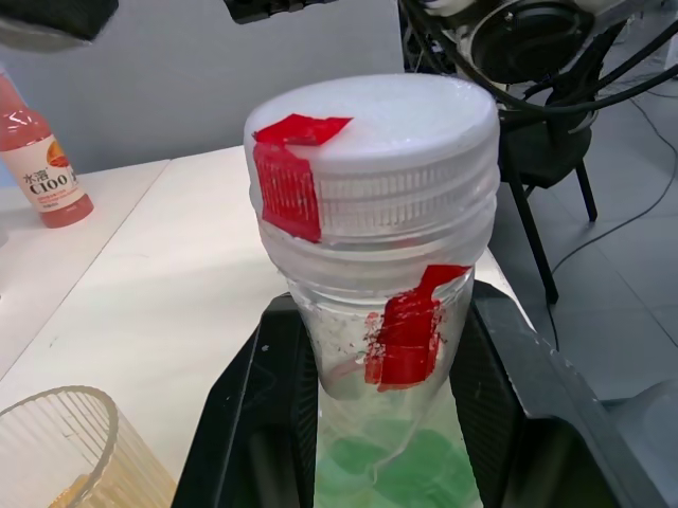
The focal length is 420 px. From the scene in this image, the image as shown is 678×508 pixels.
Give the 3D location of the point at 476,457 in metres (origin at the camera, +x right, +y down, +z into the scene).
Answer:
(0.023, 0.034, 0.069)

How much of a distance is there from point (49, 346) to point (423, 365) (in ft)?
1.24

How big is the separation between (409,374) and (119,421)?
0.14 meters

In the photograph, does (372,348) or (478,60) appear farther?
(478,60)

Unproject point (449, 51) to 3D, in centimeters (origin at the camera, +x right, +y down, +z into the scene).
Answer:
(6.7, -12.2, 25.0)

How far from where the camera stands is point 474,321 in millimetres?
68

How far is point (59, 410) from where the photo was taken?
174 mm

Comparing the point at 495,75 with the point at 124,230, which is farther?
the point at 124,230

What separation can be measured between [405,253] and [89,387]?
17.0cm

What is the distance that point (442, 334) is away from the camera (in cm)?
6.6

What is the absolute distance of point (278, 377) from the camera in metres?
0.06

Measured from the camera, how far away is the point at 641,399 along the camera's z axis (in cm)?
29.6

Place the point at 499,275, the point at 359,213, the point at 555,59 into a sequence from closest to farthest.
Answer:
the point at 359,213, the point at 555,59, the point at 499,275

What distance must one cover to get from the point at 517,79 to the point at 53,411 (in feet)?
0.96

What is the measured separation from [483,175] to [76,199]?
59.4 cm

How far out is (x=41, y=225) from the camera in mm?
540

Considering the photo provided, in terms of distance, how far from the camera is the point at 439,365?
0.07 metres

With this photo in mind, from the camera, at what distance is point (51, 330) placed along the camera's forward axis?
1.181 ft

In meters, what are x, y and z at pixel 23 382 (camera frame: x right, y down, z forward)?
(-0.239, 0.098, 0.314)

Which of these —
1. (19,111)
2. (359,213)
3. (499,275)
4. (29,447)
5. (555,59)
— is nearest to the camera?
(359,213)

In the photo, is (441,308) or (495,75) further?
(495,75)

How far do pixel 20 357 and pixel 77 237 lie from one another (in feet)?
0.65

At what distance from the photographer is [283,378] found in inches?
2.40
